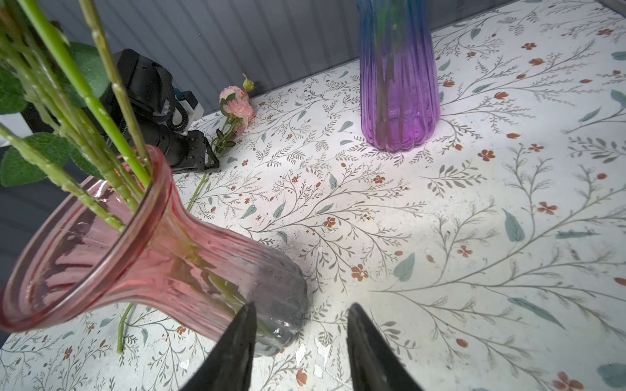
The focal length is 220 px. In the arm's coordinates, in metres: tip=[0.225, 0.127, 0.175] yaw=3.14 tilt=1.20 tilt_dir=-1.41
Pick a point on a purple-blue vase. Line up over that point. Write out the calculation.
Purple-blue vase: at (401, 113)
Where the gripper would land: (366, 353)
Gap right in the picture ≈ 0.100 m
Gap up in the picture ≈ 0.223 m
Picture right, in the arm's axes = (cos(yaw), sin(yaw)) = (cos(3.14), sin(3.14)) = (-1.000, 0.002)
Picture up, in the arm's axes = (-sin(yaw), cos(yaw)) = (-0.002, -1.000)
Move = gap right × picture right + gap up × picture up = 0.100 × (-1.000, 0.002) + 0.223 × (-0.002, -1.000) = (-0.100, -0.223) m
Target = tip + move = (0.225, 0.127) + (-0.100, -0.223) = (0.125, -0.096) m
Length of the move = √((-0.100)² + (-0.223)²) = 0.244 m
Lined up already (within 0.02 m)? 0.244 ≥ 0.02, so no
